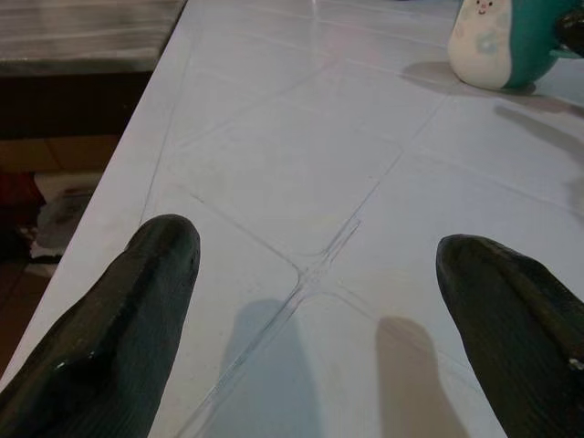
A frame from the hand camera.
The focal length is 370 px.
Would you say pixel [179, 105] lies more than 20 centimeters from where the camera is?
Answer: yes
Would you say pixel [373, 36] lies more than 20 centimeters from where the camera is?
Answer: yes
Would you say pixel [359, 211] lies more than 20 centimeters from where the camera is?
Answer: no
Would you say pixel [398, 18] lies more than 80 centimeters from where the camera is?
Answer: no
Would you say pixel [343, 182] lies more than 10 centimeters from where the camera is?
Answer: yes
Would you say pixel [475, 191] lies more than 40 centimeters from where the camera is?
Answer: no
